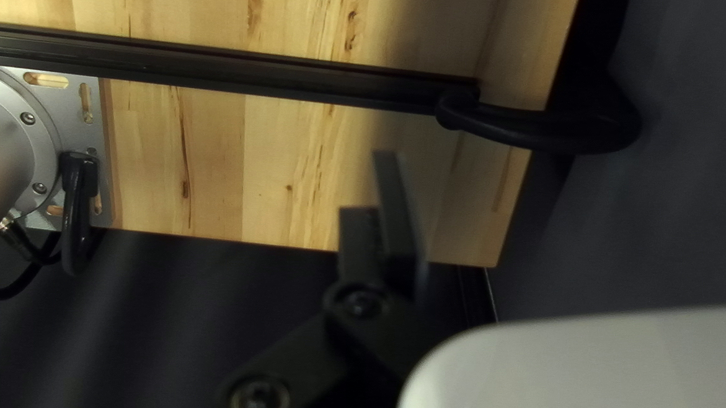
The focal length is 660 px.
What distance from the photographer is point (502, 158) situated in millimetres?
446

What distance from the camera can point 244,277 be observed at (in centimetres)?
66.7

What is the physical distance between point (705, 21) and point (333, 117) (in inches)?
9.32

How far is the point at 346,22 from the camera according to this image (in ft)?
1.28

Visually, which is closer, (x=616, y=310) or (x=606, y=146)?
(x=606, y=146)

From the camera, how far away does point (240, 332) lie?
0.62m

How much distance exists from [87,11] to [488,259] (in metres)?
0.32

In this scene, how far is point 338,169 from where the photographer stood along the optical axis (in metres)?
0.45

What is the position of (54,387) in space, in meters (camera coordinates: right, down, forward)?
(-0.271, 0.162, 0.566)

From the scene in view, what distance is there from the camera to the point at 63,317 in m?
0.62

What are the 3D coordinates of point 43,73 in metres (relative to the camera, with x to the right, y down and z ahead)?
(-0.203, -0.083, 0.404)

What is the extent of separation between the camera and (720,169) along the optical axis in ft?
1.30

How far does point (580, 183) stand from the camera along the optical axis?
55.6 cm

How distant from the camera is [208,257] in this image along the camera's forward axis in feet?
2.23

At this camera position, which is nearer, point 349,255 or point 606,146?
point 349,255

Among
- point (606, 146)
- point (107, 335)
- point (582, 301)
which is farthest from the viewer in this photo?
point (107, 335)

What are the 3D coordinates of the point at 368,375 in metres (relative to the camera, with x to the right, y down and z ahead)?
(0.001, 0.025, 0.098)

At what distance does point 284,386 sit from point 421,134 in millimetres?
351

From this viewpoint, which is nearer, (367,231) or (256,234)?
(367,231)

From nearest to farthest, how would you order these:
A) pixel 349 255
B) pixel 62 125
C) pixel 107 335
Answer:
pixel 349 255
pixel 62 125
pixel 107 335

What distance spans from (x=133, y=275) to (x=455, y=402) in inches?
24.95

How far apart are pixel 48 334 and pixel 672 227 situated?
0.53 m

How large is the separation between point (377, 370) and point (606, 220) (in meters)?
0.46
